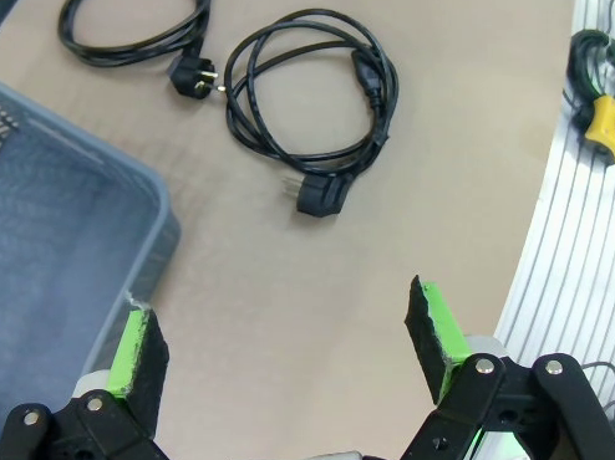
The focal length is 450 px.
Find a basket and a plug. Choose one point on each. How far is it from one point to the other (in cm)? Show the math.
Basket: at (34, 231), depth ≈ 36.4 cm
Plug: at (191, 72), depth ≈ 37.6 cm
Offset in the image plane ≈ 20.3 cm
Depth offset = 37.6 - 36.4 = 1.2 cm
Straight-line distance = √(offset in the image plane² + depth offset²) = √(20.3² + 1.2²) = 20.3 cm
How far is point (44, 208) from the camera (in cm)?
36.9
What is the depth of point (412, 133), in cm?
41.7
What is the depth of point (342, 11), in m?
0.437
